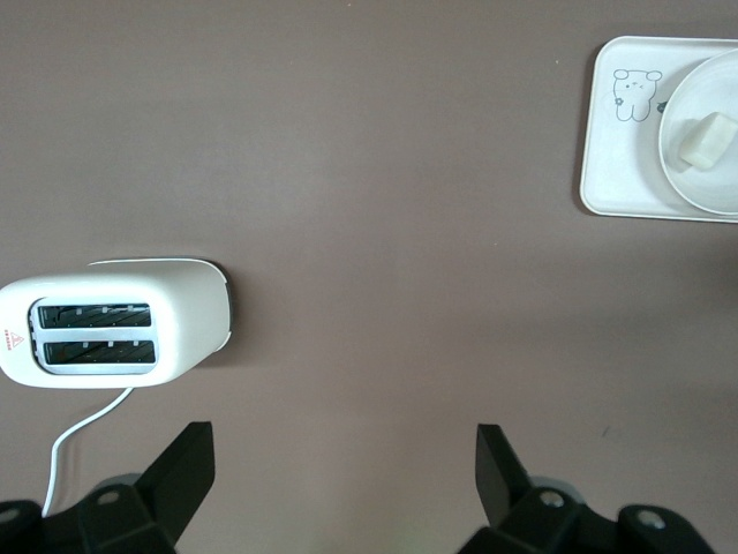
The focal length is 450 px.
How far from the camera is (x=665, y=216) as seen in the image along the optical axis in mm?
590

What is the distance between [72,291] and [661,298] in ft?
2.431

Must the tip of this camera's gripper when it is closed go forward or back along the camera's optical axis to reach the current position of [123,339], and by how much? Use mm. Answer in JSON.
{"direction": "forward", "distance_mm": 344}

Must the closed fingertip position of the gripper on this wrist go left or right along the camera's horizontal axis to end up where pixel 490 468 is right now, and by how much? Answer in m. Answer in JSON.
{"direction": "right", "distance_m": 0.045}

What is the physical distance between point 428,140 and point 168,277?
14.58 inches

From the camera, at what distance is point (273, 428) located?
0.668 meters

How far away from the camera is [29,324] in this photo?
501mm

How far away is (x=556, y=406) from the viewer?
0.641 m

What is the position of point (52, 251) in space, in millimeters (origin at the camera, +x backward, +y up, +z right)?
(-645, 45, -466)

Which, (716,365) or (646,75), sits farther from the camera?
(716,365)

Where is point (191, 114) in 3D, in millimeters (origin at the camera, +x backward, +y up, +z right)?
(-606, 228, -246)

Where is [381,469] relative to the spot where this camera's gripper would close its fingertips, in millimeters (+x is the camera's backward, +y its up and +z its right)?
(-505, -219, 23)

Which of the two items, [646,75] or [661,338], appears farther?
[661,338]

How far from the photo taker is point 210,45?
1.940ft

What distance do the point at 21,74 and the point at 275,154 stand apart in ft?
1.200

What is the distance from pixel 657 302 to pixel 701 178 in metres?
0.172

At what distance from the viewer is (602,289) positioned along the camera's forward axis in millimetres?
612

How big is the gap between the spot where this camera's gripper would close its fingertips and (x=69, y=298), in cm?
46.8

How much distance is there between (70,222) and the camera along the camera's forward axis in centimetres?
63.7

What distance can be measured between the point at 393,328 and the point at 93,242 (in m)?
0.449

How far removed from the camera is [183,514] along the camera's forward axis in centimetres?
12.9

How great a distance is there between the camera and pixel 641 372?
627 mm

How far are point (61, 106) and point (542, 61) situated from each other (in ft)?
2.143

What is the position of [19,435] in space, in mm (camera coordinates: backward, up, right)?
(-691, -240, -551)
